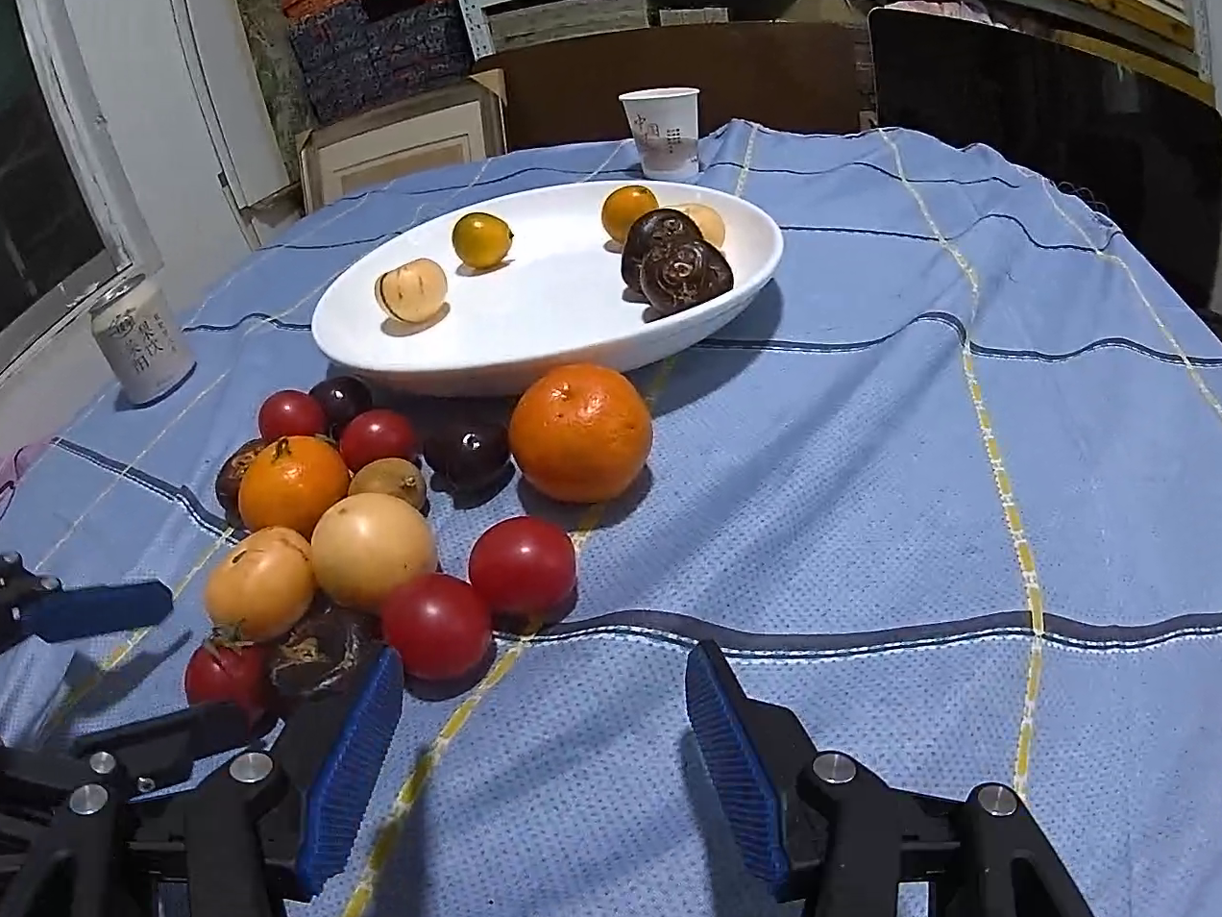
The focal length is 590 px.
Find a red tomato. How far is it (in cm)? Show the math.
Location: (433, 617)
Endpoints: (408, 581), (468, 671)
Apparent size = √((468 − 408)² + (671 − 581)²) = 108 px
True size ≈ 3.0 cm
Depth = focal length × true size / apparent size = 590 × 3.0 / 108 = 16.4 cm
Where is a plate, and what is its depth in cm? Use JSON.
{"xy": [555, 305], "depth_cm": 30.9}
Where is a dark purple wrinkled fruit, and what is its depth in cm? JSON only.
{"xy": [663, 226], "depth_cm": 27.0}
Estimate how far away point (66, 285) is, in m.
1.003
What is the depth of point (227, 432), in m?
0.297
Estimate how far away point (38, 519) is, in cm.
30.1
